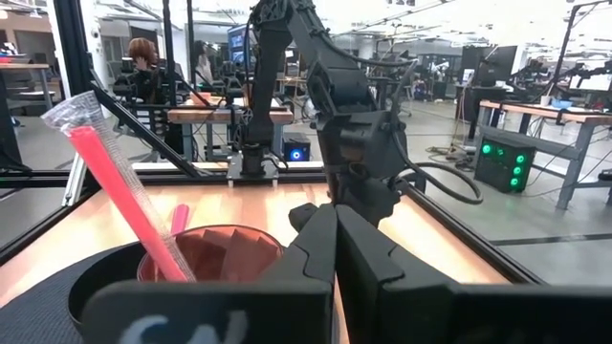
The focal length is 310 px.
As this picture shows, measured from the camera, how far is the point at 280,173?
2.769 feet

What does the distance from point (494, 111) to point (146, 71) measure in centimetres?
346.3

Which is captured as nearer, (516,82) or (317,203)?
(317,203)

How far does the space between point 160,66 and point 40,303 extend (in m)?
2.123

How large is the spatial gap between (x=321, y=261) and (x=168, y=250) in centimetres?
10.1

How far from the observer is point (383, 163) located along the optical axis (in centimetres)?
38.1

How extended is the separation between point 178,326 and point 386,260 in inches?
1.75

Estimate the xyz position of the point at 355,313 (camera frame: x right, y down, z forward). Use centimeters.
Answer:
(1.3, 3.6, 7.6)

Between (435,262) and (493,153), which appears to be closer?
(435,262)

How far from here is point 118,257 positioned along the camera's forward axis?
0.395 metres

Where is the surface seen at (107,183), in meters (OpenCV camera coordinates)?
(-0.069, 0.005, 0.107)

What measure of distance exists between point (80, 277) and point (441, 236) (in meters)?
0.570

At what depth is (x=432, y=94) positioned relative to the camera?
204.63 inches

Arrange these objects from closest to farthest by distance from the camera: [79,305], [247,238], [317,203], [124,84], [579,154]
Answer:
[247,238], [79,305], [317,203], [124,84], [579,154]

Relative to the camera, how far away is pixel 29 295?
1.247 ft

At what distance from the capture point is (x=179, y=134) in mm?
2052

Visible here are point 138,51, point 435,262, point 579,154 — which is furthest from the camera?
point 579,154

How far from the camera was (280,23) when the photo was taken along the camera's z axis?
0.552m

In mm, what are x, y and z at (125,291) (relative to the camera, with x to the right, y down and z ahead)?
(-20, 13, 33)

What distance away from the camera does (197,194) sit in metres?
0.740

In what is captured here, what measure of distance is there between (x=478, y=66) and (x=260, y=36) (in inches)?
147.71

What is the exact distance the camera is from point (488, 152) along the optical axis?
3139 mm

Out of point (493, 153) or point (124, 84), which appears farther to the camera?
point (493, 153)
